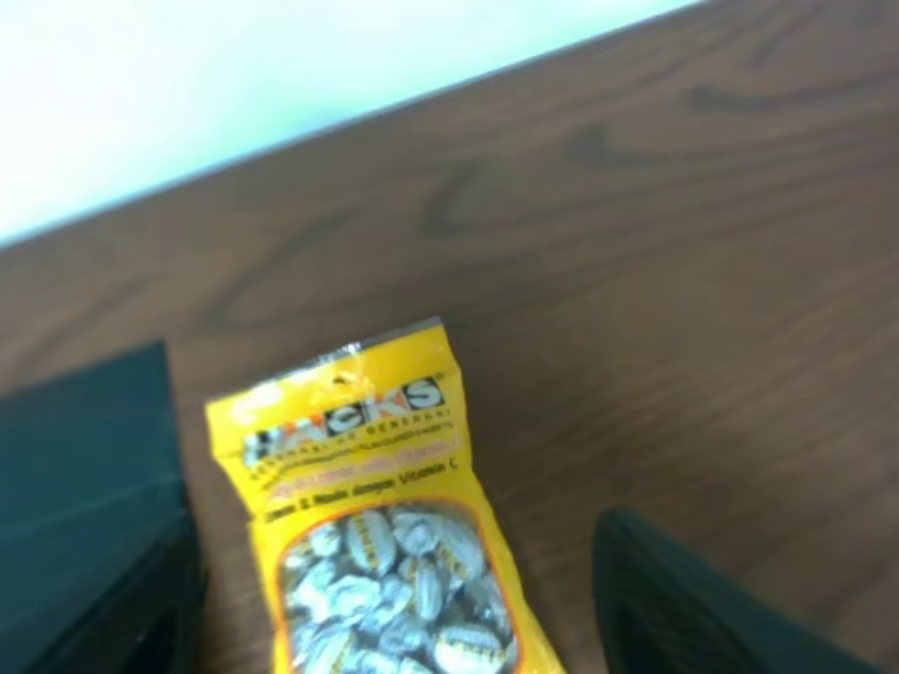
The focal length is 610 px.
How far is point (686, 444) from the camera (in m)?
0.257
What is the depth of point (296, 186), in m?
0.358
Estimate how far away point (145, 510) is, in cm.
27.5
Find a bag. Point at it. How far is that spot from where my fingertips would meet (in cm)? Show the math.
Where the fingertips would meet: pixel (386, 557), depth ≈ 9.5 cm
Bag: pixel (341, 448), depth ≈ 25.0 cm
Forward = object depth - fingertip depth = 25.0 - 9.5 = 15.5 cm
Right of the fingertips ≈ -1.9 cm
Down from the fingertips ≈ 1.2 cm
Total distance = √(forward² + right² + down²) = √(15.5² + (-1.9)² + 1.2²) = 15.7 cm
